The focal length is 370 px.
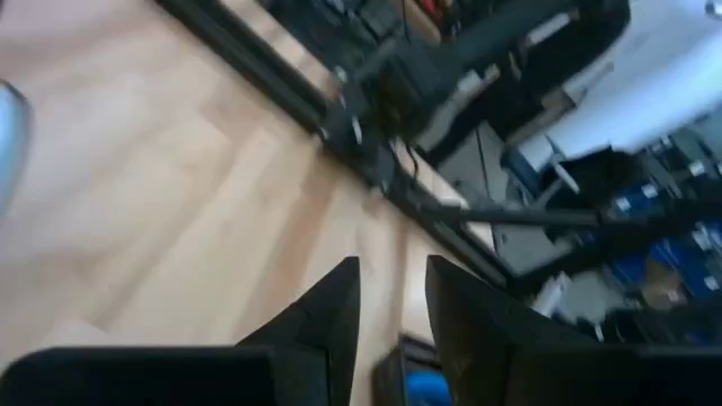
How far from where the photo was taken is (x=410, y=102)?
0.42m

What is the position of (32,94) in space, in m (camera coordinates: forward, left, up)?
(0.262, 0.240, 0.082)

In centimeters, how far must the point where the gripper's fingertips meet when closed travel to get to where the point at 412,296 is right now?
35.7

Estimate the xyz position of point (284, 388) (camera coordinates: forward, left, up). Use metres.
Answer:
(0.036, 0.008, -0.018)

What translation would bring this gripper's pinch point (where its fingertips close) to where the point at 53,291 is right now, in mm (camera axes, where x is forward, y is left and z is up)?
(102, 192, -31)

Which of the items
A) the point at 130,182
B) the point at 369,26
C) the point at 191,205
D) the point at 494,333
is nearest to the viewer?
the point at 494,333

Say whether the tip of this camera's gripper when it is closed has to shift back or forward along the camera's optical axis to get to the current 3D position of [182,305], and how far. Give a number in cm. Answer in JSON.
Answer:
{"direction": "forward", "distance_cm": 14.8}

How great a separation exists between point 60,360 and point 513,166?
112.99 inches

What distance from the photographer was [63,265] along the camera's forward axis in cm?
22.2

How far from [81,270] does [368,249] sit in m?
0.28

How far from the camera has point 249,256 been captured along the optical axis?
1.049 feet

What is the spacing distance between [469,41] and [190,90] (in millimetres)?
312

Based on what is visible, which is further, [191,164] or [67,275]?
[191,164]

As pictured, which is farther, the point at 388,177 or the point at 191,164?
the point at 388,177

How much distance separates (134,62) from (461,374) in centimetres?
39.6

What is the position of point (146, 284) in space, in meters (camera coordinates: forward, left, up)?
(0.249, 0.149, -0.053)

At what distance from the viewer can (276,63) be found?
48.4 cm

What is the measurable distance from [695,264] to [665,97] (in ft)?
7.21

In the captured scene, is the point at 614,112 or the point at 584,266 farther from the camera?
the point at 614,112

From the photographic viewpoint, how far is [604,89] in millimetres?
4012

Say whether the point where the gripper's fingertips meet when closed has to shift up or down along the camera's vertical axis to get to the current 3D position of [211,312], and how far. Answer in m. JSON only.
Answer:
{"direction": "down", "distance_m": 0.060}

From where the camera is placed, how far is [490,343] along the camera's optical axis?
0.213ft

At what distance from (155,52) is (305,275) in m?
0.27

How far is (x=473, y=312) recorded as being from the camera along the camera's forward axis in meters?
0.07

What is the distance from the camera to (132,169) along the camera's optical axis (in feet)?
0.94

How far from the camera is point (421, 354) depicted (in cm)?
33.6

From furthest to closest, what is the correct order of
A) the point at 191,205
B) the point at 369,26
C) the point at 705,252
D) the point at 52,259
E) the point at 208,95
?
the point at 705,252 → the point at 369,26 → the point at 208,95 → the point at 191,205 → the point at 52,259
